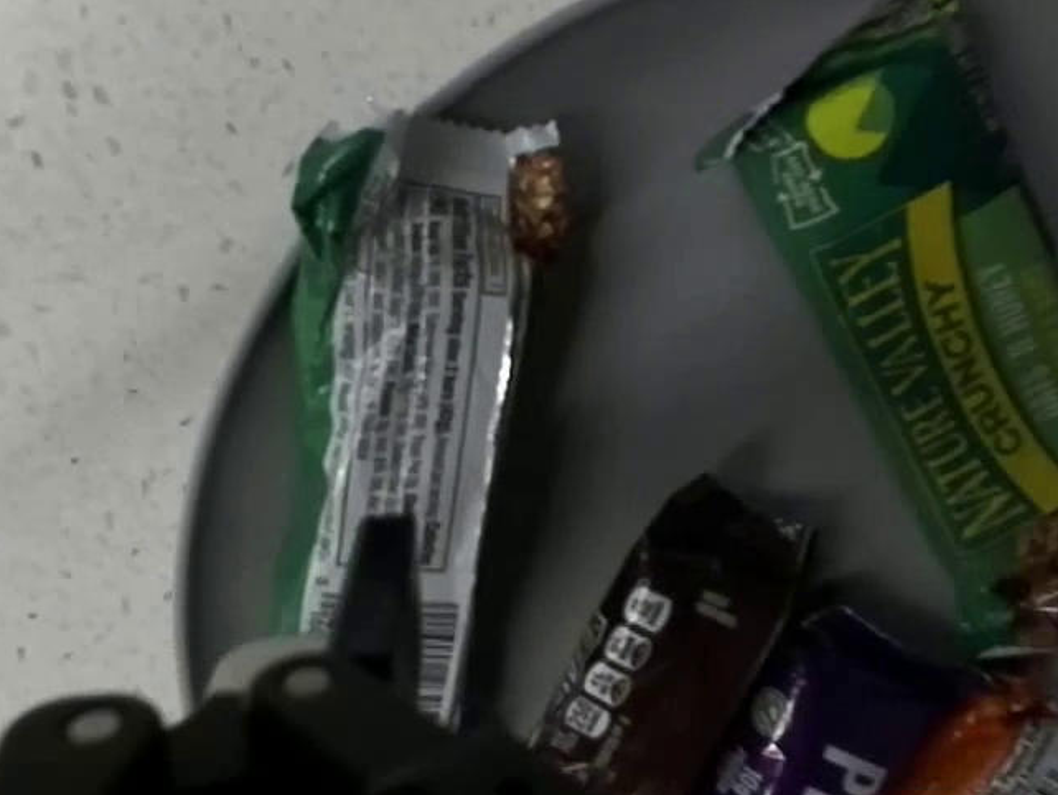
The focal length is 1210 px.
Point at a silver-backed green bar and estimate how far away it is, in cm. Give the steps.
Pixel: (424, 320)
Endpoints: (300, 390), (501, 425)
Span in the image = sqrt((501 - 300)^2 + (425 - 390)^2) = 204 px
Actual span: about 3.6 cm
Depth = focal length * actual span / span in the image = 1210 * 3.6 / 204 = 21.4 cm
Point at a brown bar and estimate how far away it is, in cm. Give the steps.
Pixel: (678, 649)
Endpoints: (598, 609), (750, 688)
Span in the image = sqrt((750 - 598)^2 + (688 - 609)^2) = 171 px
Actual span: about 3.2 cm
Depth = focal length * actual span / span in the image = 1210 * 3.2 / 171 = 22.6 cm
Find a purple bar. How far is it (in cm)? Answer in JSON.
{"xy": [836, 716], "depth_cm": 22.6}
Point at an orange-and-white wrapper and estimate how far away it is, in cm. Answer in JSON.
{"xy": [974, 747], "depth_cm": 22.6}
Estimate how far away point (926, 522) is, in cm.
22.2
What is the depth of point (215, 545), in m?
0.232
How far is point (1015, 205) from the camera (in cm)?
20.3
